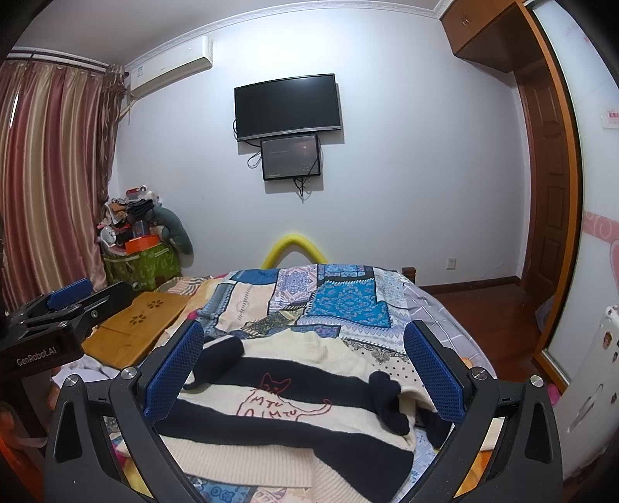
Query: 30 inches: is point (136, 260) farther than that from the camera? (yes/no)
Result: yes
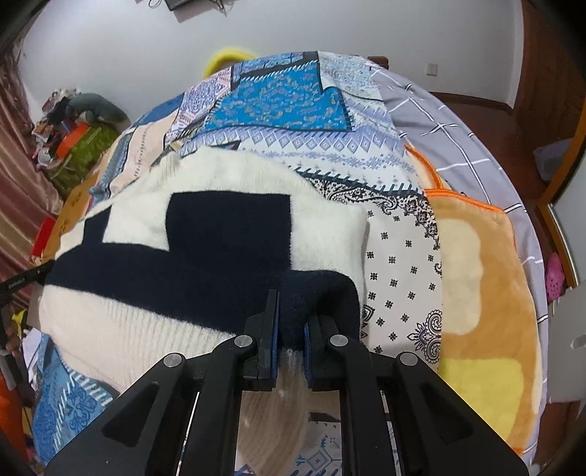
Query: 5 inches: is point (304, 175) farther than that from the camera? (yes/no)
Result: yes
